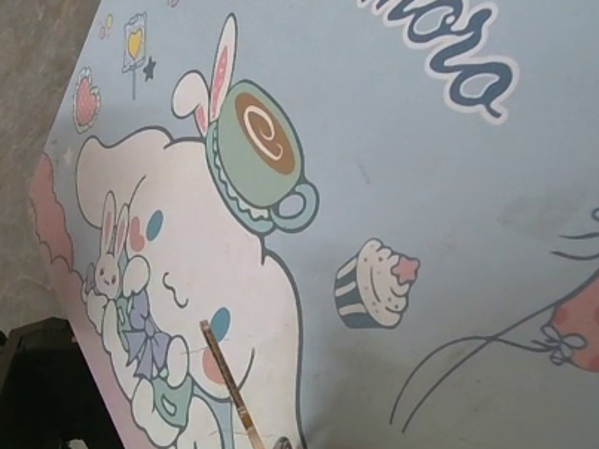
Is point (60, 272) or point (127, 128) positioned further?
point (60, 272)

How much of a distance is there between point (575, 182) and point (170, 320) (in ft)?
0.29

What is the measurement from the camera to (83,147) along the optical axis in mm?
171

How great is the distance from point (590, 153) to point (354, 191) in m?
0.04

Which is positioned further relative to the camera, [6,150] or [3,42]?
[3,42]

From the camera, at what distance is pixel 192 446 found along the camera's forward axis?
119 mm

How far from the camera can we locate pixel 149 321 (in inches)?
5.34

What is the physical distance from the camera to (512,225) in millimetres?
79

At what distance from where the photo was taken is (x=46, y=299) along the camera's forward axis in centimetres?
34.6

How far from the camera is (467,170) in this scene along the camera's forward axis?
85mm

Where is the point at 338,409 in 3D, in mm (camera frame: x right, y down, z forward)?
(6, 30, 94)

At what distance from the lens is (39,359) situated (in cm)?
18.5

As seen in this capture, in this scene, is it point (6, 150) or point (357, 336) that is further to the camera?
point (6, 150)

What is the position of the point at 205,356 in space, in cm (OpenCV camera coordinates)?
(-2.0, 2.7, 11.9)

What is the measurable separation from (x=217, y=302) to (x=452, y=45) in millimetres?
65

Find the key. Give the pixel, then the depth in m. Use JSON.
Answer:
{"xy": [231, 370], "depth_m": 0.113}

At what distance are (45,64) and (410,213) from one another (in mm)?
373

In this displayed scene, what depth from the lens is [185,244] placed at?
0.13 metres
